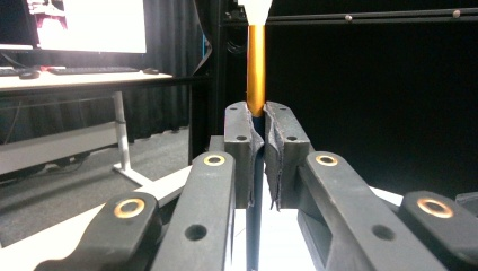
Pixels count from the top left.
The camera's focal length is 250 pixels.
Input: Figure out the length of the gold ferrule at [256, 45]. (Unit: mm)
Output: Around 40 millimeters
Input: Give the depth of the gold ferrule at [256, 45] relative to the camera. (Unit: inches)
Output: Around 4.2 inches
